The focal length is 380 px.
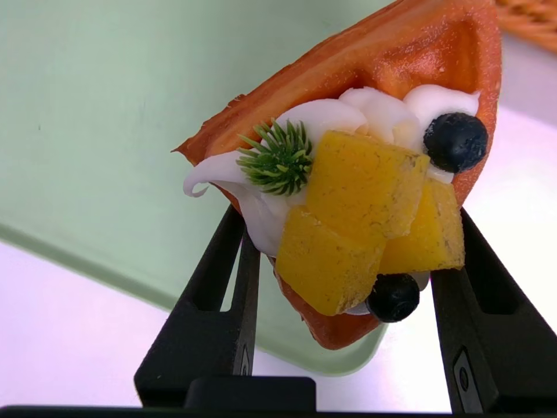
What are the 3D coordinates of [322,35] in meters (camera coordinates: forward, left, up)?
(0.261, -0.031, 0.121)

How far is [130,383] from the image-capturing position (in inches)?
11.95

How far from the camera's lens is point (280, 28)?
0.264 meters

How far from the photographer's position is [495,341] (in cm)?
7.5

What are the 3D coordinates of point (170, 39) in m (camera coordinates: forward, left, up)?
(0.274, 0.076, 0.121)

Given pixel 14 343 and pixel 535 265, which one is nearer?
pixel 535 265

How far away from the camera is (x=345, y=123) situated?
86 mm

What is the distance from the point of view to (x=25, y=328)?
311 mm

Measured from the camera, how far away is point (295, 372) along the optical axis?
0.935 ft

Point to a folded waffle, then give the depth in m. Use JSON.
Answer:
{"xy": [362, 191], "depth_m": 0.076}

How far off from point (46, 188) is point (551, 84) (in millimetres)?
373

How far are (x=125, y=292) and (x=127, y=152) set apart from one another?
0.349 feet

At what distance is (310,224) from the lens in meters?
0.083

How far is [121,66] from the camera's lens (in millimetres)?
280

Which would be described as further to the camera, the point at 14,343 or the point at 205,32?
the point at 14,343

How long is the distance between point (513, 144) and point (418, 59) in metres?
0.205

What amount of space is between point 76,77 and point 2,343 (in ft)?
0.714

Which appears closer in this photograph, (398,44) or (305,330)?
(398,44)
